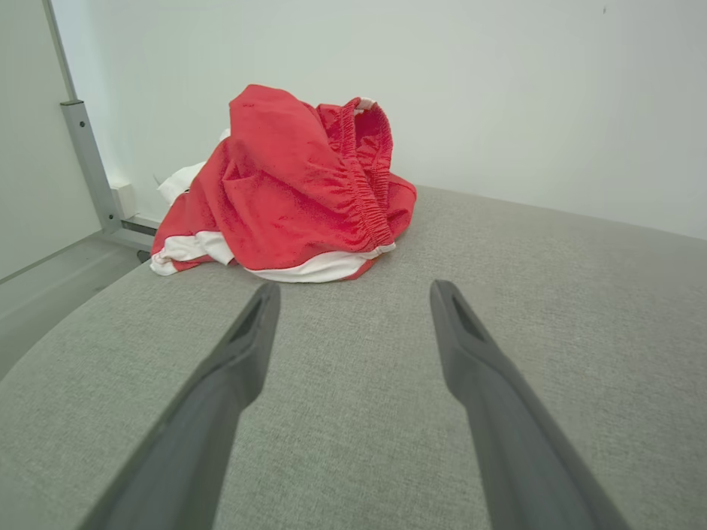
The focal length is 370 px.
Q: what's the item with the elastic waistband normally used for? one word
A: Wearing
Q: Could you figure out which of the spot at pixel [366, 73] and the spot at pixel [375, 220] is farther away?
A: the spot at pixel [366, 73]
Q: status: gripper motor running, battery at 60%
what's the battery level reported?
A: 60%
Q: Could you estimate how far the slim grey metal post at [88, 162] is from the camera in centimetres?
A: about 83 centimeters
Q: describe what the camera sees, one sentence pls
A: A crumpled red garment with white trim lies on a grey surface against a pale wall, with two grey gripper fingers open in the foreground.
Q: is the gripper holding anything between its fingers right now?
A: No, it's empty
